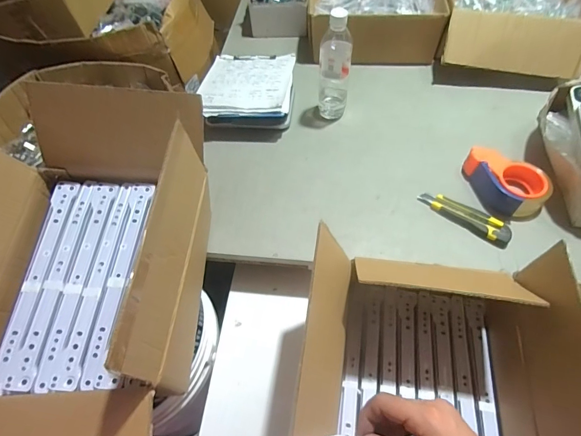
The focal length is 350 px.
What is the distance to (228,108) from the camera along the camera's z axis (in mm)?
764

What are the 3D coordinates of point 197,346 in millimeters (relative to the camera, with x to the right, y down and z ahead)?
(-153, 211, 577)

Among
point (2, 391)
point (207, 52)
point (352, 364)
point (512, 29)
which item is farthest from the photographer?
point (207, 52)

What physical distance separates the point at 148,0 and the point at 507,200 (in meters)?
1.168

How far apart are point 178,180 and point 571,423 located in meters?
0.530

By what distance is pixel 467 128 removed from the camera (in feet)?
2.587

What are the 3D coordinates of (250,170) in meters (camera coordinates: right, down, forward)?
(-0.083, -0.098, 0.737)

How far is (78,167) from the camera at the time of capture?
531 mm

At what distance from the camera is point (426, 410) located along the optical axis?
1.041 ft

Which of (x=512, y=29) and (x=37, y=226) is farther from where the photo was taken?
(x=512, y=29)

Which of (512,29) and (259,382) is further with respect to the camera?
(512,29)

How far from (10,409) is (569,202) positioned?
88.0 centimetres

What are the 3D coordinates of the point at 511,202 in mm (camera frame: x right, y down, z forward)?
(391, -28, 635)

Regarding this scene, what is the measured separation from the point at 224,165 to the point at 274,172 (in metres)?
0.106

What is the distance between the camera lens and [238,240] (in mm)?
636

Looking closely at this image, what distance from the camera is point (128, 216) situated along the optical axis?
541mm

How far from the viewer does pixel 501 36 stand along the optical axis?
2.707 ft

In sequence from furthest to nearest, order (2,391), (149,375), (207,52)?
(207,52) > (2,391) > (149,375)

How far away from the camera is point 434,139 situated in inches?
30.66

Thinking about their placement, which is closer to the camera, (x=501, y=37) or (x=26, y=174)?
(x=26, y=174)

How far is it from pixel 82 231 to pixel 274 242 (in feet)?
1.005

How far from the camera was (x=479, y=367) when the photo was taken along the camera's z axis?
22.55 inches

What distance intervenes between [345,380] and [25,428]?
0.427 meters
